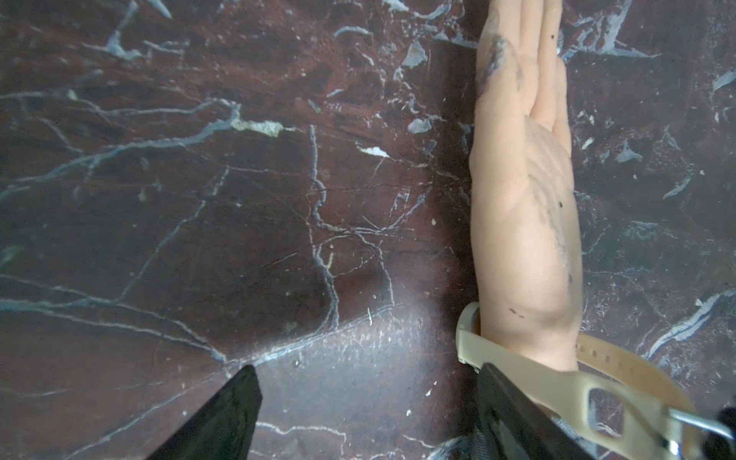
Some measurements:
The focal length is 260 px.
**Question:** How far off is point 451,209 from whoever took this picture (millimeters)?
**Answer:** 143 millimetres

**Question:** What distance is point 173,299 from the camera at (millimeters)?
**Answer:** 111 millimetres

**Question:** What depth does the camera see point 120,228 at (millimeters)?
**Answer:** 103 millimetres

